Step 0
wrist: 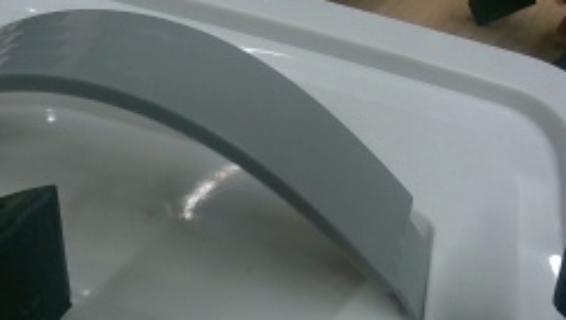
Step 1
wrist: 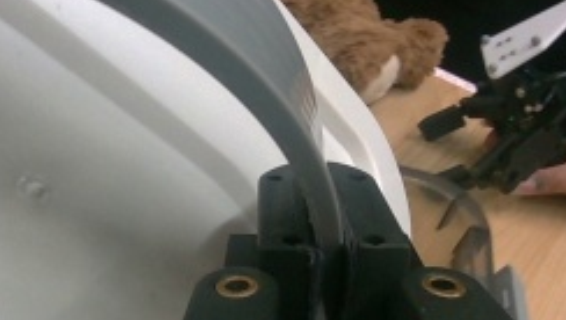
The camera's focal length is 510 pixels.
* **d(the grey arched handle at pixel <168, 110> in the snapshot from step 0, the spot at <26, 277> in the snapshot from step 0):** 33 millimetres
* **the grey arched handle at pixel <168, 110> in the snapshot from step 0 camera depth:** 81 millimetres
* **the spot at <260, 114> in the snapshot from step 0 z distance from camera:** 90 millimetres
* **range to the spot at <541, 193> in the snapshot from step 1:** 418 millimetres
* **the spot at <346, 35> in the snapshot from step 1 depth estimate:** 428 millimetres
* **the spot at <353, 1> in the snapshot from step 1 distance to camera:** 477 millimetres
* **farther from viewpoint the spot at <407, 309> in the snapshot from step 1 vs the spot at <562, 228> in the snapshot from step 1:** the spot at <562, 228> in the snapshot from step 1
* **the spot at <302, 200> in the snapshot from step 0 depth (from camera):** 87 millimetres
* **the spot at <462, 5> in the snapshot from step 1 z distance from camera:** 1157 millimetres
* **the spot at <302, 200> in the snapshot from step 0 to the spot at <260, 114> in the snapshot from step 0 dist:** 17 millimetres
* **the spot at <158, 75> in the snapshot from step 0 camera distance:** 86 millimetres
